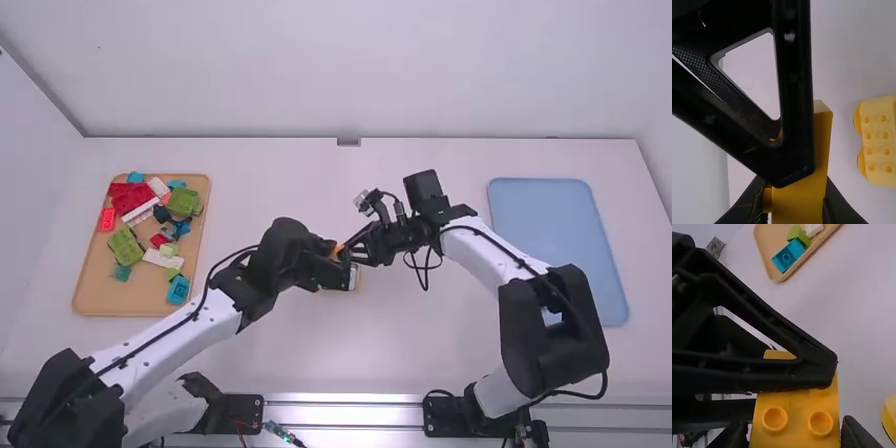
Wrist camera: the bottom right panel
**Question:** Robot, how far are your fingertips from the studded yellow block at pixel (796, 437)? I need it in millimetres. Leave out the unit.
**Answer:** 13

